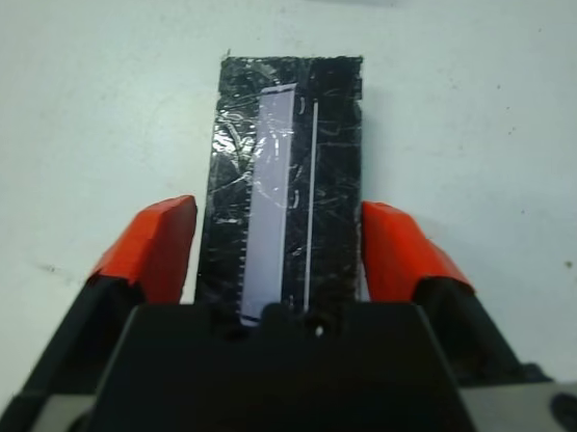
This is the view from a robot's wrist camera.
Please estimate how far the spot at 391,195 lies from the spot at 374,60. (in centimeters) 6.7
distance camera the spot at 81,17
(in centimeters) 16.6
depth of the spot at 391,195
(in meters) 0.137
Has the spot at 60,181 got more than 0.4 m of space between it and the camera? No.
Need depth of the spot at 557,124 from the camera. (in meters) 0.143
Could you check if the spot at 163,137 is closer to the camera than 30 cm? Yes.
